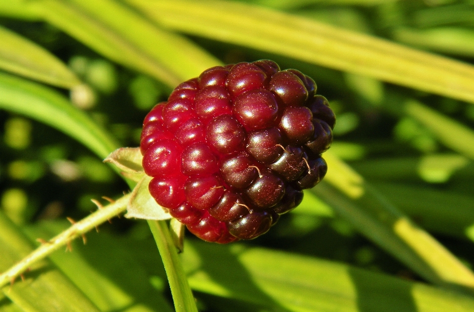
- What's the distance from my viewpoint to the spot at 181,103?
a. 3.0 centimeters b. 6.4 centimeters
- b.
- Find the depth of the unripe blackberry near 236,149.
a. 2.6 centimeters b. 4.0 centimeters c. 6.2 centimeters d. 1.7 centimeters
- c.
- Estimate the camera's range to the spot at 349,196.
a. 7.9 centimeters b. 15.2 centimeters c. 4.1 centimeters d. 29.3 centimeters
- a.
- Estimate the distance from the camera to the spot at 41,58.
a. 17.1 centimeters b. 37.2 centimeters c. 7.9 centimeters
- c.
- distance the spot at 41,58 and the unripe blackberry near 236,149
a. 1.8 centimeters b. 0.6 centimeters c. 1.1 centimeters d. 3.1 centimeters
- d.
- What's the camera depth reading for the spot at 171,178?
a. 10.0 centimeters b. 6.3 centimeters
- b.
